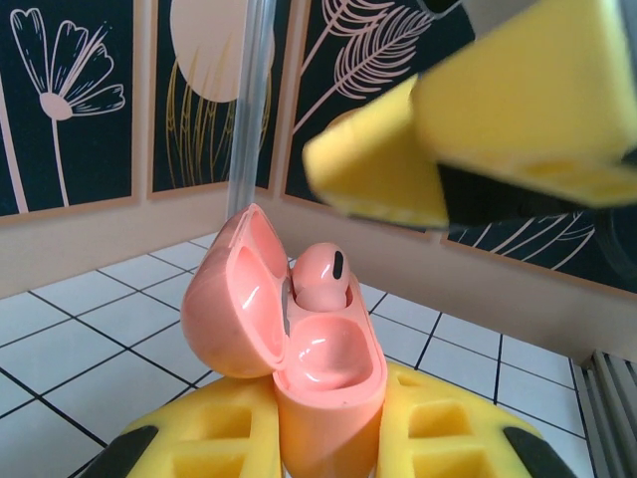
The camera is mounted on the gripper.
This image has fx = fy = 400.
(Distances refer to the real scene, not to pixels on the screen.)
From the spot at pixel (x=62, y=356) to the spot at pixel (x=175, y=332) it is 12.6 centimetres.
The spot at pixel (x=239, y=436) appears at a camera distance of 7.0 centimetres.
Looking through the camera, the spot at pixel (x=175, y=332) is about 50.8 centimetres away.
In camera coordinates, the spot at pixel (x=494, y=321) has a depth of 70.8 centimetres.
